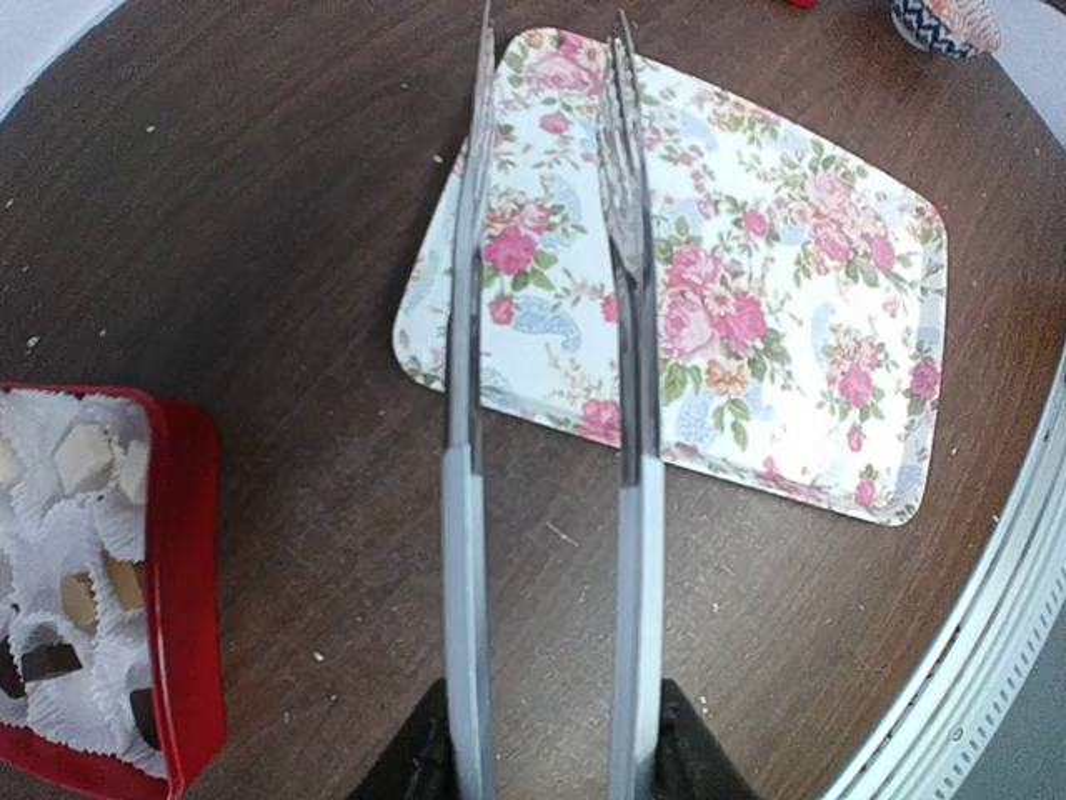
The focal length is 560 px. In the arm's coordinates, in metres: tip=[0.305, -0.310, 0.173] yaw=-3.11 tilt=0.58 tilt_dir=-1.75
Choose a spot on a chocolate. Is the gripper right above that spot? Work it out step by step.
Chocolate: pixel (142, 709)
Where the gripper would land: (504, 582)
Offset right in the picture ≈ -0.178 m
Offset up in the picture ≈ -0.073 m
Picture right, in the arm's axes = (cos(yaw), sin(yaw)) = (cos(-3.11), sin(-3.11)) = (-1.000, -0.032)
Picture up, in the arm's axes = (-sin(yaw), cos(yaw)) = (0.032, -1.000)
Move = offset right × picture right + offset up × picture up = -0.178 × (-1.000, -0.032) + (-0.073) × (0.032, -1.000) = (0.176, 0.079) m
New position = tip + move = (0.305, -0.310) + (0.176, 0.079) = (0.481, -0.231) m
Length of the move = √(0.176² + 0.079²) = 0.193 m
Lined up (within 0.02 m)? 0.193 ≥ 0.02, so no
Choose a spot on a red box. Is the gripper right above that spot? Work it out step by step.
Red box: pixel (184, 457)
Where the gripper would land: (504, 582)
Offset right in the picture ≈ -0.138 m
Offset up in the picture ≈ 0.049 m
Picture right, in the arm's axes = (cos(yaw), sin(yaw)) = (cos(-3.11), sin(-3.11)) = (-1.000, -0.032)
Picture up, in the arm's axes = (-sin(yaw), cos(yaw)) = (0.032, -1.000)
Move = offset right × picture right + offset up × picture up = -0.138 × (-1.000, -0.032) + 0.049 × (0.032, -1.000) = (0.140, -0.045) m
New position = tip + move = (0.305, -0.310) + (0.140, -0.045) = (0.445, -0.355) m
Length of the move = √(0.140² + (-0.045)²) = 0.147 m
Lined up (within 0.02 m)? 0.147 ≥ 0.02, so no
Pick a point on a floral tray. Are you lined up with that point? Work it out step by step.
Floral tray: pixel (801, 262)
Where the gripper would land: (504, 582)
Offset right in the picture ≈ 0.160 m
Offset up in the picture ≈ 0.167 m
Picture right, in the arm's axes = (cos(yaw), sin(yaw)) = (cos(-3.11), sin(-3.11)) = (-1.000, -0.032)
Picture up, in the arm's axes = (-sin(yaw), cos(yaw)) = (0.032, -1.000)
Move = offset right × picture right + offset up × picture up = 0.160 × (-1.000, -0.032) + 0.167 × (0.032, -1.000) = (-0.155, -0.172) m
New position = tip + move = (0.305, -0.310) + (-0.155, -0.172) = (0.150, -0.482) m
Length of the move = √((-0.155)² + (-0.172)²) = 0.232 m
Lined up (within 0.02 m)? 0.232 ≥ 0.02, so no
